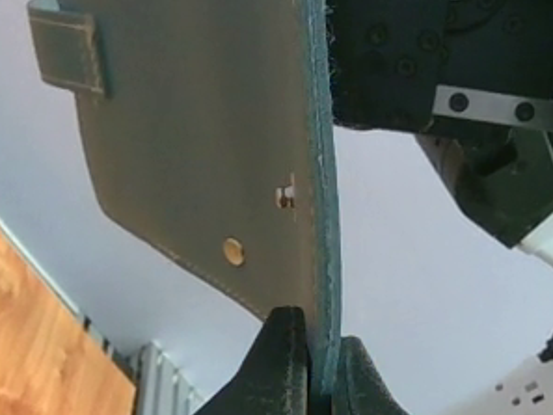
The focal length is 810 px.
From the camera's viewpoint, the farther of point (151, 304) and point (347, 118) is point (151, 304).
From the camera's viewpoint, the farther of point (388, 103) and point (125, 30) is point (388, 103).
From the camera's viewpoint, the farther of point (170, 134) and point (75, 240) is point (75, 240).
